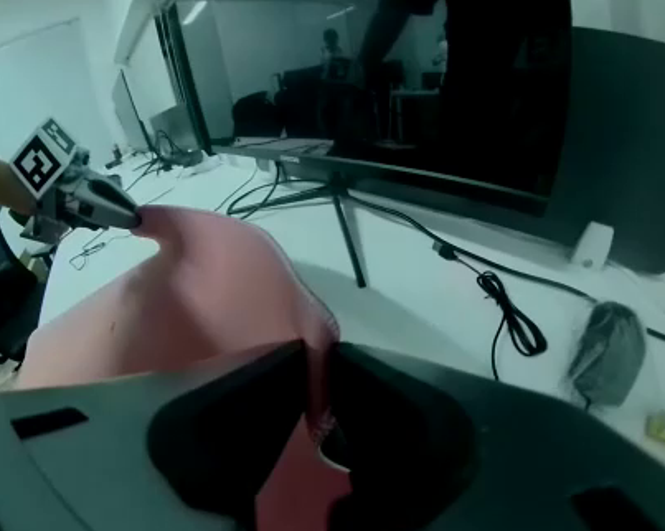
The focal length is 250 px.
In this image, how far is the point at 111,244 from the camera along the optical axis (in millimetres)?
456

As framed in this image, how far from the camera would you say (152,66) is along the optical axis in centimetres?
126.8

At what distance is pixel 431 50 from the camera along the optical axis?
14.1cm

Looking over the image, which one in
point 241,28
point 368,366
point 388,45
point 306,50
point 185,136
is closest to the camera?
point 368,366

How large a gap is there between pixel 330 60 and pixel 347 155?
4.13 inches

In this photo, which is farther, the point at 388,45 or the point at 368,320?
the point at 368,320

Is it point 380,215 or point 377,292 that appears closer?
point 377,292

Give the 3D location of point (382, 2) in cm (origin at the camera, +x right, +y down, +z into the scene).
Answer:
(4.3, -21.1, 13.4)

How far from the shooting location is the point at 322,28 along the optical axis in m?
0.180

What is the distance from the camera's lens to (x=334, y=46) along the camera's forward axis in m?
0.187

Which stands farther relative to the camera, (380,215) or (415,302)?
(380,215)

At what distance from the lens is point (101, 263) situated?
40.4 cm

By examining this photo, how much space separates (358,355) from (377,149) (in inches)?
8.23

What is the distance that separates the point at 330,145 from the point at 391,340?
0.730 ft

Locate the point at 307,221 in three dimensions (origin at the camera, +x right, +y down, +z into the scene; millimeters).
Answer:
(-41, -72, 409)

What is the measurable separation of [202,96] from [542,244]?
2.177 feet

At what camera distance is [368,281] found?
29.1 centimetres

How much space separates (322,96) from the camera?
0.769 feet

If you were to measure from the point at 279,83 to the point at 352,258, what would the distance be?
0.804 ft

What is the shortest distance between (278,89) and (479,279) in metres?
0.341

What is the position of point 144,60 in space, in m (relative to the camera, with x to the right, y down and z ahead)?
(-1.566, -1.632, 1.310)

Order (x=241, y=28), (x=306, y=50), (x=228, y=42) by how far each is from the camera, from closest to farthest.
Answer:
(x=306, y=50) < (x=241, y=28) < (x=228, y=42)

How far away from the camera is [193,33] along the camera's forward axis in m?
0.312
